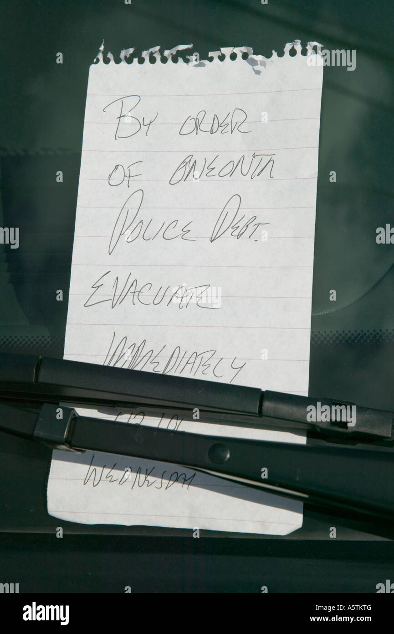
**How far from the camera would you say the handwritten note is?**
9.3 inches

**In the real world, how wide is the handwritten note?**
2.6 inches

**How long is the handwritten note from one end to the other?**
5.1 inches

